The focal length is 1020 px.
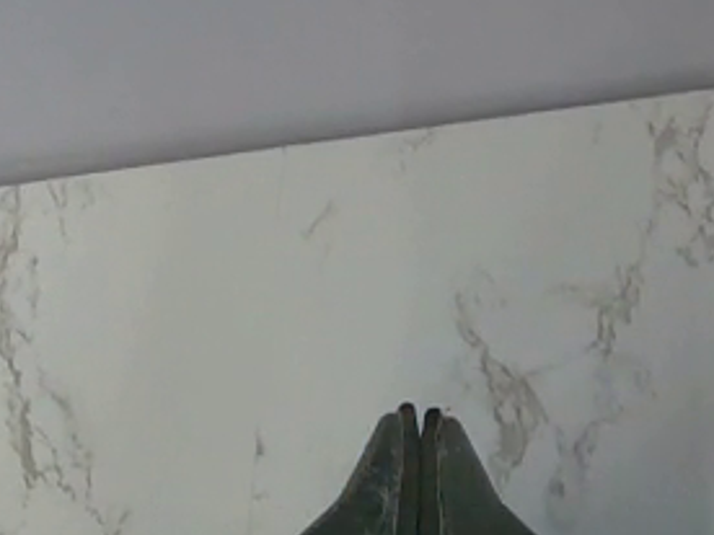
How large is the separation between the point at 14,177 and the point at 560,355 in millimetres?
205

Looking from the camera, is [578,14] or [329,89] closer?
[578,14]

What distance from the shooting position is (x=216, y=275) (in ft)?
0.99

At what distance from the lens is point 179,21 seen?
261 mm

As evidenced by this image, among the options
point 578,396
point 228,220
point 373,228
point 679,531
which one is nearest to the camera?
point 679,531

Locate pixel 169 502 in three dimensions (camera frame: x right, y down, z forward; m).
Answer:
(-0.051, 0.065, 0.281)

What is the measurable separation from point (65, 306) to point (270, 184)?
76mm

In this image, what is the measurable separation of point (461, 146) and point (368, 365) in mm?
67

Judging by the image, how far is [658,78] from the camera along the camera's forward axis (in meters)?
0.27

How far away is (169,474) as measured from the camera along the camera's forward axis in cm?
28.4

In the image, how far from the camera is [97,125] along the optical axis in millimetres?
316

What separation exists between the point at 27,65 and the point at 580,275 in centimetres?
16.2

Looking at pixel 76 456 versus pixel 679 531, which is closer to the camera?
pixel 679 531

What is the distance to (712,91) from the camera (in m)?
0.26

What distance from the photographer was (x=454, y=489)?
4.36 inches

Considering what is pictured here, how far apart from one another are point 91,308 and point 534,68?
0.15m

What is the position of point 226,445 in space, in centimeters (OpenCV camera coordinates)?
(-3.6, 4.9, 28.1)

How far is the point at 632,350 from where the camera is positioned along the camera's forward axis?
24.4 centimetres

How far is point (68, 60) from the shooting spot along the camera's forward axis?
0.28 metres

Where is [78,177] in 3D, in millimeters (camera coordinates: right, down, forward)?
(-90, -29, 338)

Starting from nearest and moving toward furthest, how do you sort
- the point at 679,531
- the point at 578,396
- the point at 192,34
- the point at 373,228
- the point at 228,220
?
the point at 679,531, the point at 578,396, the point at 192,34, the point at 373,228, the point at 228,220

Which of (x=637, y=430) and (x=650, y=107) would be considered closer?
(x=637, y=430)

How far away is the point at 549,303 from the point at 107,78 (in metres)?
0.14
